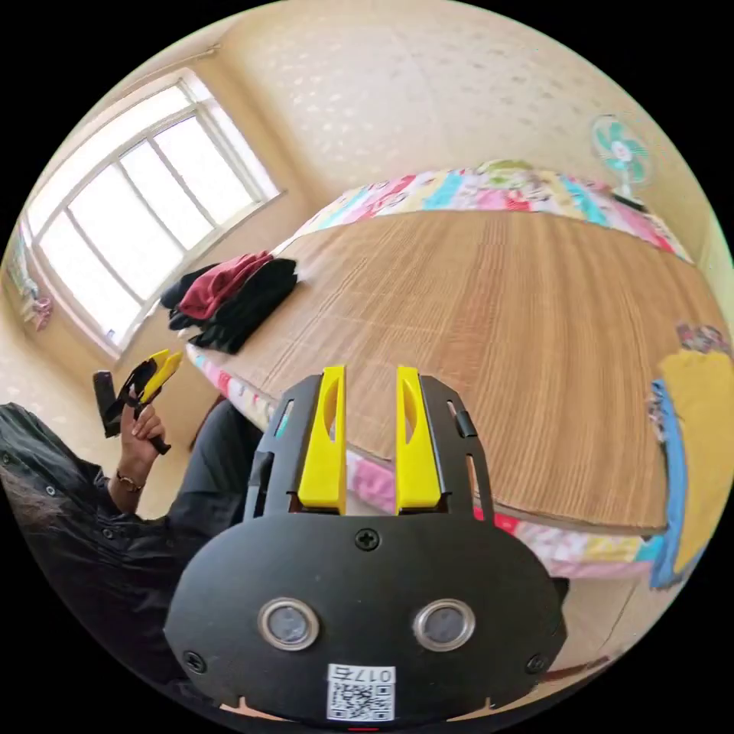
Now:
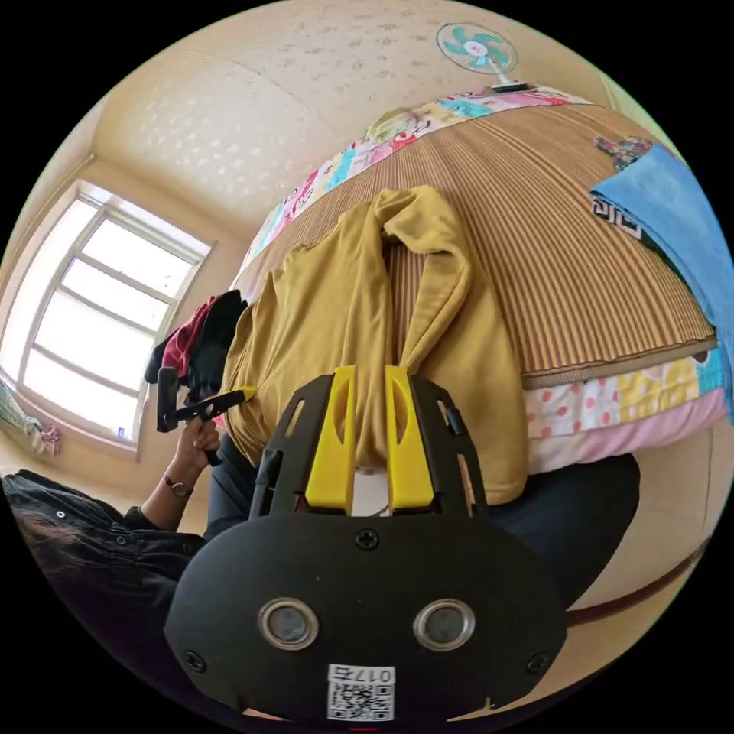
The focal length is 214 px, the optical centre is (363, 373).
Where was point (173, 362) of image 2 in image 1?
[197, 301]
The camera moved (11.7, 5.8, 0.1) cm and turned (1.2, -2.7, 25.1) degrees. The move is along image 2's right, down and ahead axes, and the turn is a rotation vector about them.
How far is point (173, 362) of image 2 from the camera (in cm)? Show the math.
Same point in image 1: (197, 301)
Lens distortion: too large to triangulate
Estimated depth ≈ 61.9 cm
